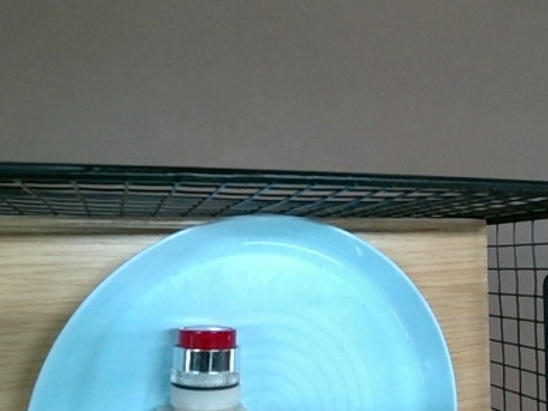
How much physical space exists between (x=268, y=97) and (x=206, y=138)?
2.28 inches

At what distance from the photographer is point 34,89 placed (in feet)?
1.236

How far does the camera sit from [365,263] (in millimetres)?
245

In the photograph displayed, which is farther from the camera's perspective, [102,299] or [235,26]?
[235,26]

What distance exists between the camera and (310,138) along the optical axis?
431 millimetres

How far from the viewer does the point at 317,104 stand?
0.435 meters

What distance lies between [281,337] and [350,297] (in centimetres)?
3.7

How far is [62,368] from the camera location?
0.206m

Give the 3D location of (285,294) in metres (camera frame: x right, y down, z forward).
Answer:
(0.005, 0.040, 0.239)

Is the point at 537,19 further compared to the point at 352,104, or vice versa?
the point at 537,19

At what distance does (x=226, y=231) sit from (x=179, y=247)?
20mm

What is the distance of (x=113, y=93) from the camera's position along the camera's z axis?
0.390 meters

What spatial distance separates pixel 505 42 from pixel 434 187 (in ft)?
1.259

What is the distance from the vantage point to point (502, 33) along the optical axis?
498 millimetres

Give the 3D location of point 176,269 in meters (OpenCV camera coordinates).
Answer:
(-0.039, 0.027, 0.226)

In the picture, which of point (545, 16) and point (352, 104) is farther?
point (545, 16)

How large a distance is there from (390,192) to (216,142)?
242 mm

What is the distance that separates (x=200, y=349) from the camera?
21.2 cm

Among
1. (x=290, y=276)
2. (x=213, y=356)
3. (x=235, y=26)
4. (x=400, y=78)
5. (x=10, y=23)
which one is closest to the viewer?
(x=213, y=356)

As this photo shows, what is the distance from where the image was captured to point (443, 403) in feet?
0.823

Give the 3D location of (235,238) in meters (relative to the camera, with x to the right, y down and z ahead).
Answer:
(-0.016, 0.014, 0.230)

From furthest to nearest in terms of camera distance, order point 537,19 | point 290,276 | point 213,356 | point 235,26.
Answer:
point 537,19
point 235,26
point 290,276
point 213,356

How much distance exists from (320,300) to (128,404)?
0.091 meters
